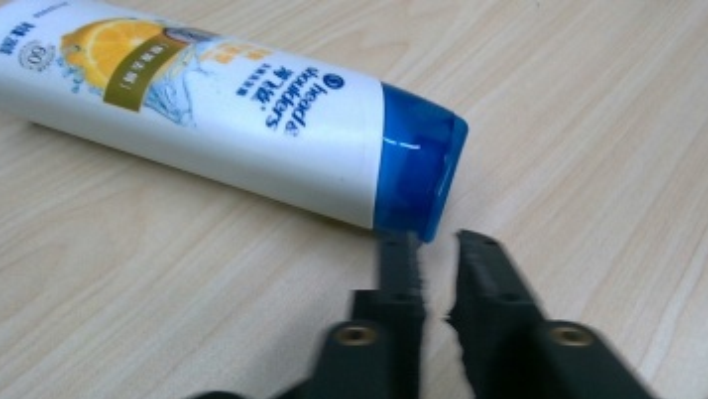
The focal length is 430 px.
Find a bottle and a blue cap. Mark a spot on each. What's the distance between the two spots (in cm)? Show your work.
Bottle: pixel (248, 114), depth ≈ 13.3 cm
Blue cap: pixel (425, 132), depth ≈ 13.4 cm
Gap in the image plane ≈ 5.5 cm
Depth gap = 13.4 − 13.3 = 0.1 cm
Distance = √(gap in the image plane² + depth gap²) = √(5.5² + 0.1²) = 5.5 cm
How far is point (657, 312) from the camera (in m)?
0.15
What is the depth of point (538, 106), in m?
0.19
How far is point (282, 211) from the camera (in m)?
0.16
